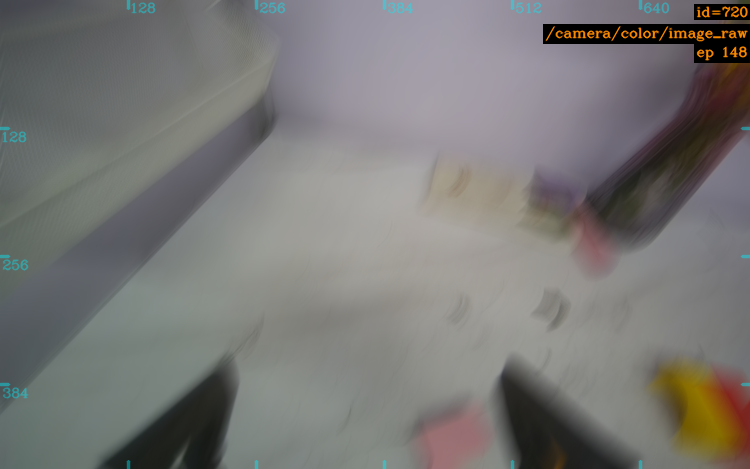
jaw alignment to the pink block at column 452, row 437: Right: 76 millimeters / down: 167 millimeters.
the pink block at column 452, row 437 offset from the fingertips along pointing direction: 70 millimeters.
